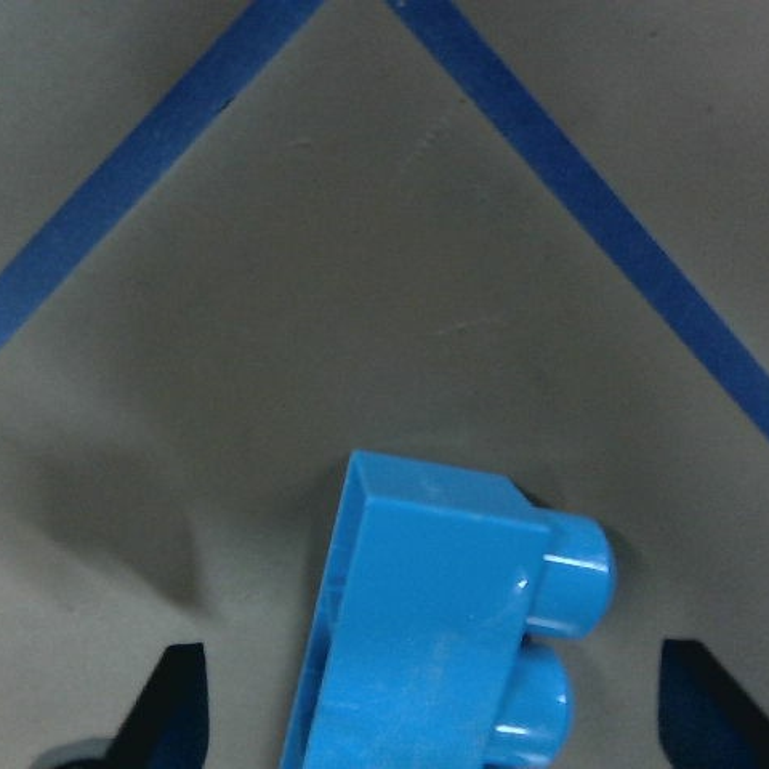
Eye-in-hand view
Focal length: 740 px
Prompt: Tell me how far into the scene the brick @ <439, 643> sits, measured from the camera.
Response: 143 mm.

